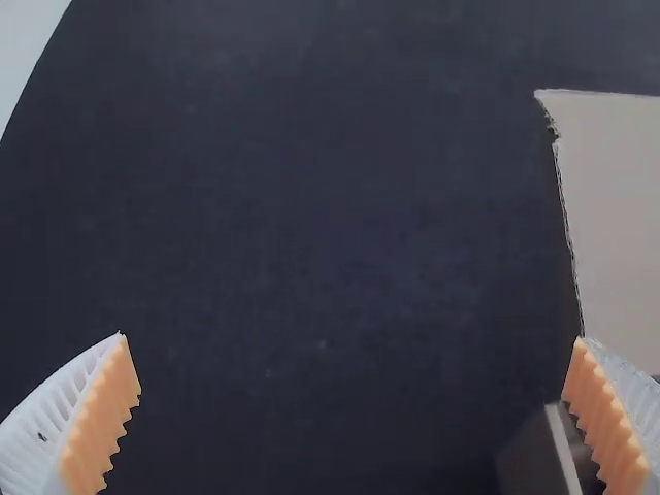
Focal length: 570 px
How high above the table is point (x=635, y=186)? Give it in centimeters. 14.3 centimetres
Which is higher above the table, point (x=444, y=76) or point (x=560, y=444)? point (x=560, y=444)
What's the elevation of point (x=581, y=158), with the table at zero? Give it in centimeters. 15.1 centimetres
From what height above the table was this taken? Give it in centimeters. 29.7 centimetres
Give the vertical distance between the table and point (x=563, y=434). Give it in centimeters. 8.7 centimetres
